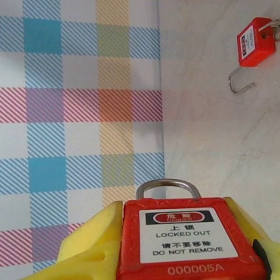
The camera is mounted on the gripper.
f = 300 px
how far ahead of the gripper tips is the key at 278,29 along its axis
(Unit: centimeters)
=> Still 25.8 cm.
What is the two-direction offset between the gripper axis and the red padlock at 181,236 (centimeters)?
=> Slide 0.3 cm left and 1.1 cm up.
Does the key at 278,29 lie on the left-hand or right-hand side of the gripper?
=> My answer: right.
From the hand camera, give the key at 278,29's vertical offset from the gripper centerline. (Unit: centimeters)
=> About 4.7 cm up.
